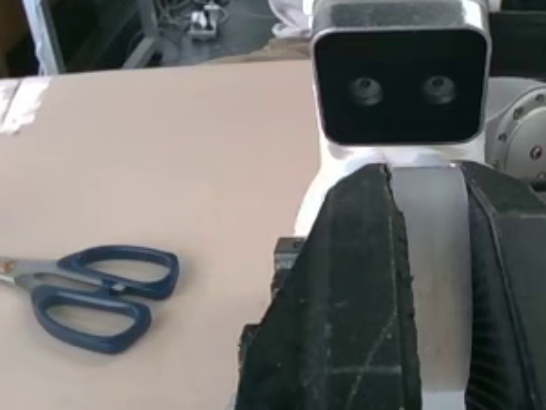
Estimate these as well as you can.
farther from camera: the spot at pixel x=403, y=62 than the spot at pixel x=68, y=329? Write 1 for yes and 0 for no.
0
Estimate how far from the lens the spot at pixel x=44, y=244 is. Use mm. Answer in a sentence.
The picture puts the spot at pixel x=44, y=244 at a depth of 489 millimeters.
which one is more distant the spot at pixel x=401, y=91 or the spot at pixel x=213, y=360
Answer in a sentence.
Checking the spot at pixel x=401, y=91 against the spot at pixel x=213, y=360, the farther from the camera turns out to be the spot at pixel x=213, y=360.
